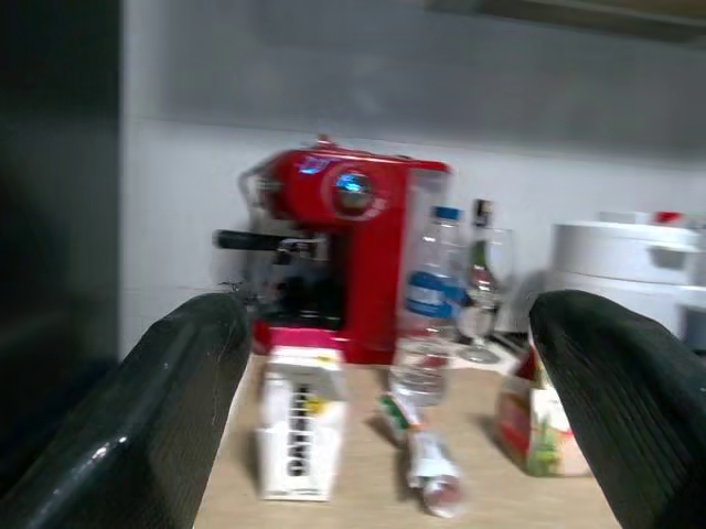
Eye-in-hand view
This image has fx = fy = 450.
Tell me the coordinates of the bottle in the camera's frame of reference, where the axes are x right, y down, z forward, in m.
(0.079, 0.031, 0.460)
